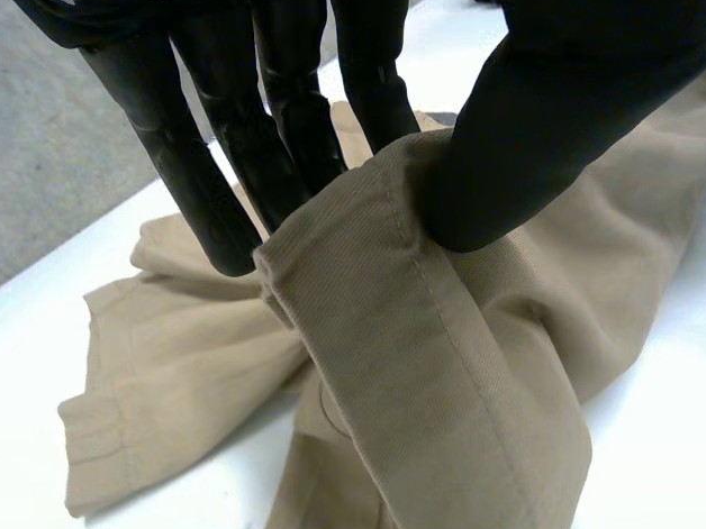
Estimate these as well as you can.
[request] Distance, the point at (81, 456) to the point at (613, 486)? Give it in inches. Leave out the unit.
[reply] 11.9
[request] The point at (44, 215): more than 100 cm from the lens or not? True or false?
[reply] False.
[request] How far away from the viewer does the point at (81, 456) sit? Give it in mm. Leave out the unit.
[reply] 283
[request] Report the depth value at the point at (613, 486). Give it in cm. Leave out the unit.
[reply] 17.3
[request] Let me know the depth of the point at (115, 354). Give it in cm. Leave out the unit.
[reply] 35.0
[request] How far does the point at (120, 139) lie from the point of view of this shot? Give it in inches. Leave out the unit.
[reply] 25.9
